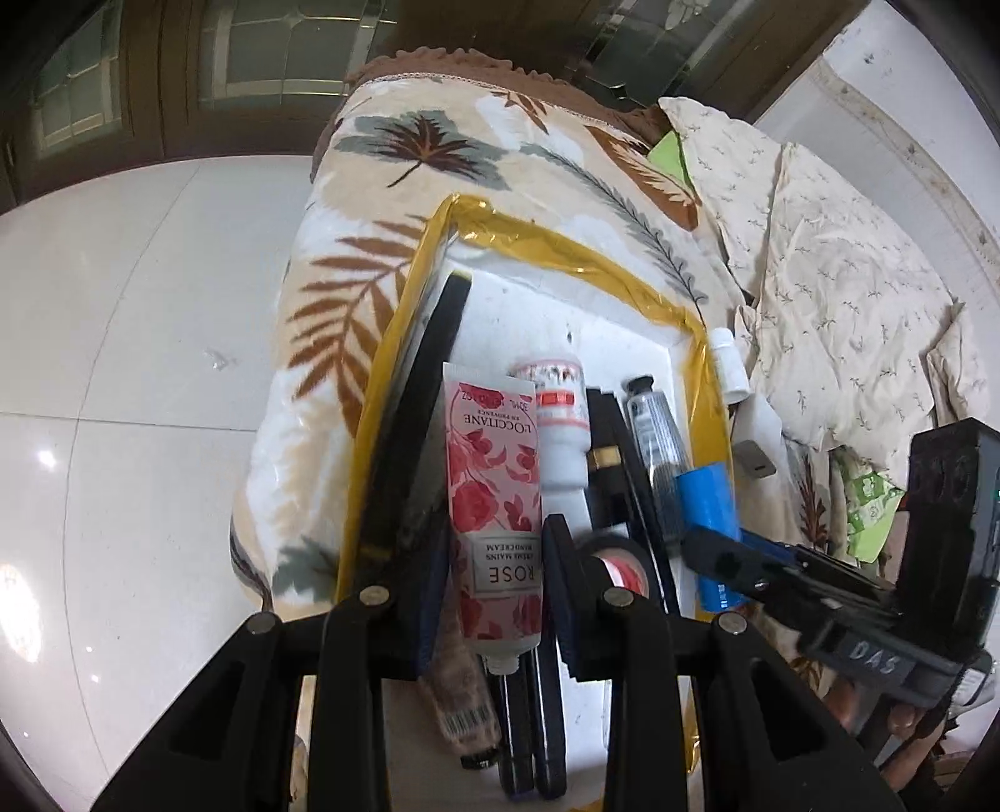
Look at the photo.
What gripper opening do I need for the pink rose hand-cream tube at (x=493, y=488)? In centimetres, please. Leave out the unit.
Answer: 2.9
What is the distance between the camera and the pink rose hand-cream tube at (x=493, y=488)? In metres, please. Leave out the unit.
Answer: 0.120
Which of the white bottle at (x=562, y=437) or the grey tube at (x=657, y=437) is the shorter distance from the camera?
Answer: white bottle
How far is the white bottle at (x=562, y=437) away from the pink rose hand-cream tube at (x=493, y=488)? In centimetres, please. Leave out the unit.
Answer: 5.1
